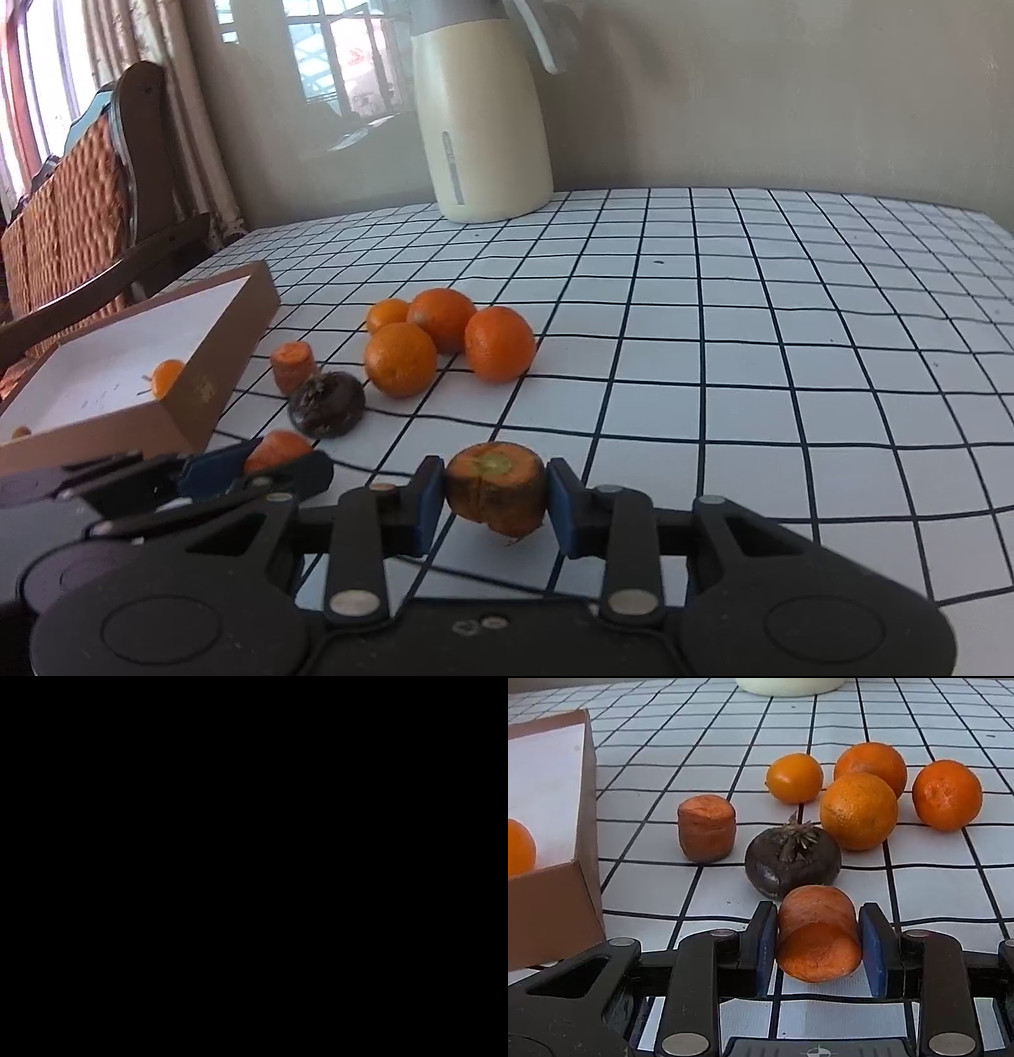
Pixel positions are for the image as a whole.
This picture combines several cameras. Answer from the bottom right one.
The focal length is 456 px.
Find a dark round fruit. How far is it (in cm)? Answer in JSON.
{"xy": [793, 868], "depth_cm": 18.9}
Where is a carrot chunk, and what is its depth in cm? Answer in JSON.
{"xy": [818, 932], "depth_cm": 12.9}
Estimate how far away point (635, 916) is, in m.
0.189
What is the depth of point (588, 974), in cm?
8.1
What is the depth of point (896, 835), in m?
0.246
